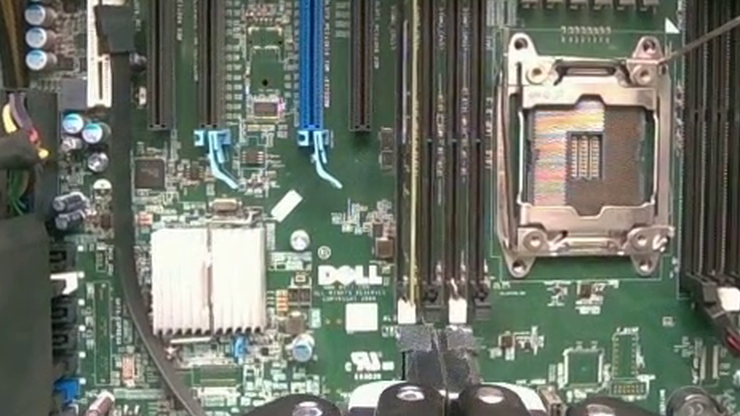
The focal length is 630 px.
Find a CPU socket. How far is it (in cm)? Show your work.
Location: (580, 122)
Endpoints: (583, 59), (585, 255)
Apparent size = √((585 - 583)² + (255 - 59)²) = 196 px
True size ≈ 8.3 cm
Distance = focal length · true size / apparent size = 630 · 8.3 / 196 = 26.7 cm
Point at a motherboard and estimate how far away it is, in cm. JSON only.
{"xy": [421, 125], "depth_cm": 26.3}
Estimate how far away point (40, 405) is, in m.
0.227
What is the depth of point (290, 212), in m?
0.263
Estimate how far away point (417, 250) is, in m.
0.263
